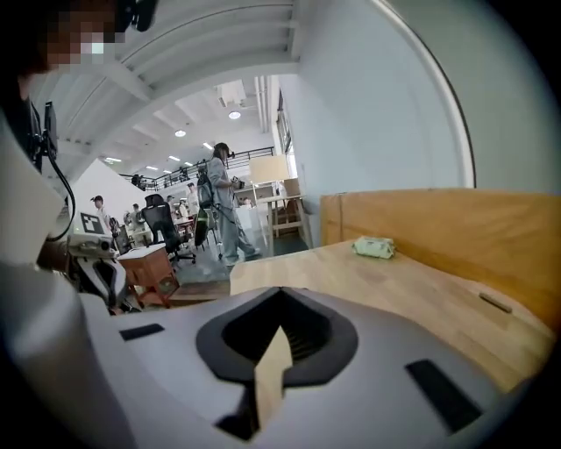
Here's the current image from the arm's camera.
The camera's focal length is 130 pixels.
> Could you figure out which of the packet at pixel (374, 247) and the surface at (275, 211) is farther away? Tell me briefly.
The surface at (275, 211) is farther.
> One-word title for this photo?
Workshop
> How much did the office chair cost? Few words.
Can't tell from the photo.
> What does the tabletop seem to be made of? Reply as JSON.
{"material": "wood"}
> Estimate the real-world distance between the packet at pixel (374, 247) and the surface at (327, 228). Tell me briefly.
Estimated: 73.8 cm.
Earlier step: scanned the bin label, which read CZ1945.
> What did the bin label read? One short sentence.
The bin label read CZ1945.
